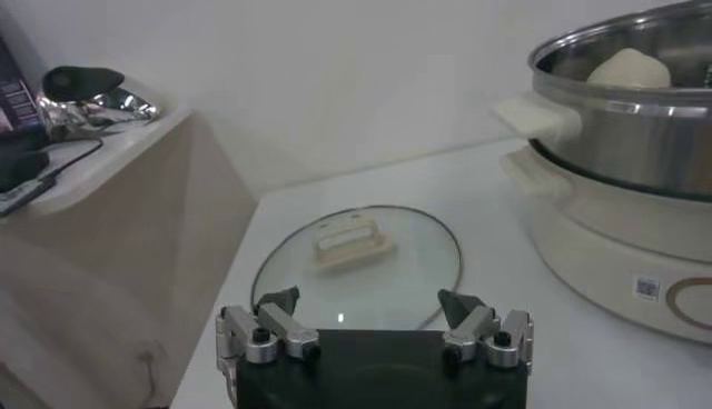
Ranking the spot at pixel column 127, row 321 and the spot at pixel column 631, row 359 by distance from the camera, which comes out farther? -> the spot at pixel column 127, row 321
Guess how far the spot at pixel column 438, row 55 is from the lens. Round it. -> approx. 24 inches
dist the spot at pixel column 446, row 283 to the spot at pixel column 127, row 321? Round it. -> approx. 36 inches
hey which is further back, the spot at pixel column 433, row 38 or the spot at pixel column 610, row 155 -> the spot at pixel column 433, row 38
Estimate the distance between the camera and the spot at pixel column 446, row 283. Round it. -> approx. 17 inches
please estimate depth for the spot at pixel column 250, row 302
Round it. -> approx. 19 inches
